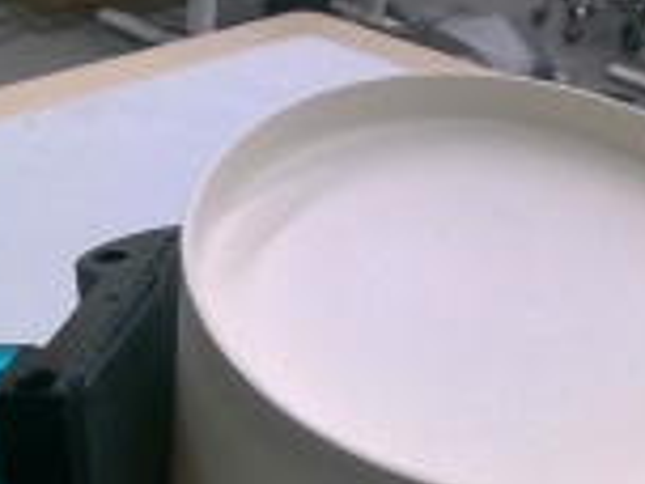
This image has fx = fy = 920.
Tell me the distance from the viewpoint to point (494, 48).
Maybe 2059 mm.
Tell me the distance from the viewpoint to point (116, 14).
Maybe 2590 mm.
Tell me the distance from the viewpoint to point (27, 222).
Maybe 400 mm.
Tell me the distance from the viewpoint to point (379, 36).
Maybe 734 mm.
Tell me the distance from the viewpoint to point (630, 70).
Maybe 2797 mm.
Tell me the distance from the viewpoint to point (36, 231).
Maybe 396 mm.
